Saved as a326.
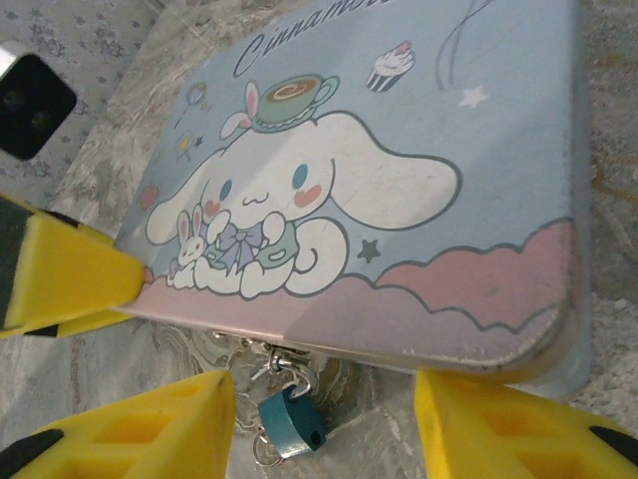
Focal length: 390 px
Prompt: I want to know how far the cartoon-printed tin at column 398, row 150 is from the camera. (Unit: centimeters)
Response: 9.4cm

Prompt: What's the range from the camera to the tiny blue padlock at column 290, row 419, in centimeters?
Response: 14.4cm

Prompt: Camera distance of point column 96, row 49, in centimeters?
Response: 62.5cm

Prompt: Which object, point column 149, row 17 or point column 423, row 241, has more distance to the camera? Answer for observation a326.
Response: point column 149, row 17

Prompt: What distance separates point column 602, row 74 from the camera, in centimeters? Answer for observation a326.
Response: 14.9cm

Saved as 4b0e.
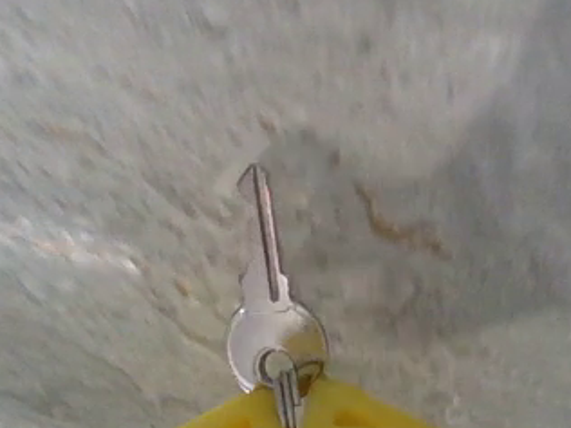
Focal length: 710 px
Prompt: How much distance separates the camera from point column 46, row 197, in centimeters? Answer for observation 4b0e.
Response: 9.6cm

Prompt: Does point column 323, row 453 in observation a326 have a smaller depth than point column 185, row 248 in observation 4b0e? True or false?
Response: false

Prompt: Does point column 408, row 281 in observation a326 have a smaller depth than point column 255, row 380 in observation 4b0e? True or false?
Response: true

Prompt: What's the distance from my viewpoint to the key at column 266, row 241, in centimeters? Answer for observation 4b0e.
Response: 9.6cm

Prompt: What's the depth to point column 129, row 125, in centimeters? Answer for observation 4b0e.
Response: 9.2cm

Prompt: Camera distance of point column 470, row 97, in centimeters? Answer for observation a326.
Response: 8.7cm

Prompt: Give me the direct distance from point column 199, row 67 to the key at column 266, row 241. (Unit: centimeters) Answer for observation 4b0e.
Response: 2.5cm

